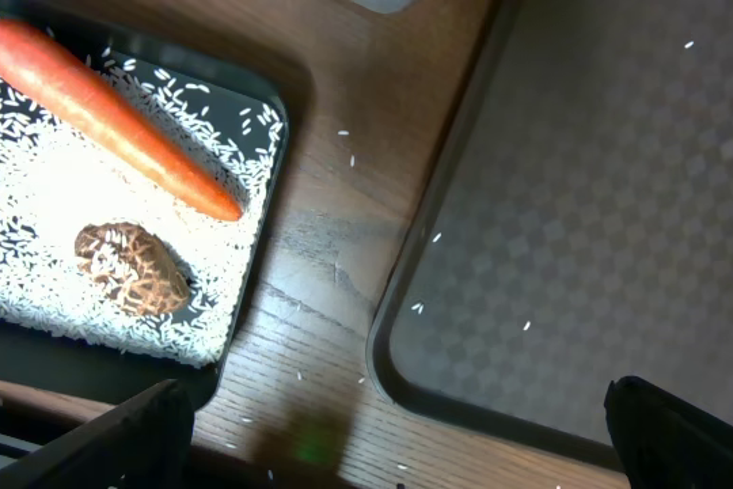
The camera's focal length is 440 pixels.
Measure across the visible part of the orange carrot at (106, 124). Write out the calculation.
Physical size ≈ 2.6 cm
Edges: (96, 141), (124, 99)
Size in the image = √((124 - 96)² + (141 - 99)²) = 50 px
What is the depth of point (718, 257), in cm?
29.6
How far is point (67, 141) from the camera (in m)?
0.237
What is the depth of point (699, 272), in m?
0.297
